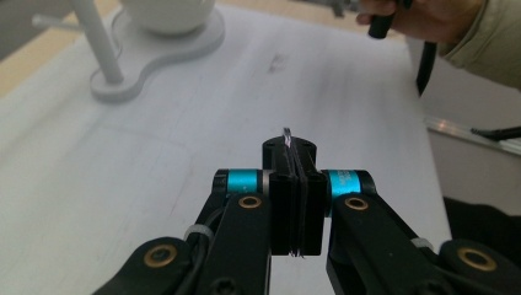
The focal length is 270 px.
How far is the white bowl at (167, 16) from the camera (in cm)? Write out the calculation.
Real span ≈ 9.8 cm
Edges: (132, 17), (207, 17)
Apparent span = 207 − 132 = 75 px
Distance from the camera = focal length × real span ÷ apparent span = 270 × 9.8 ÷ 75 = 35.3 cm
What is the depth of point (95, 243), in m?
0.222
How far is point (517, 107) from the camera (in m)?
1.455
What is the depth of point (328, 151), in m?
0.305
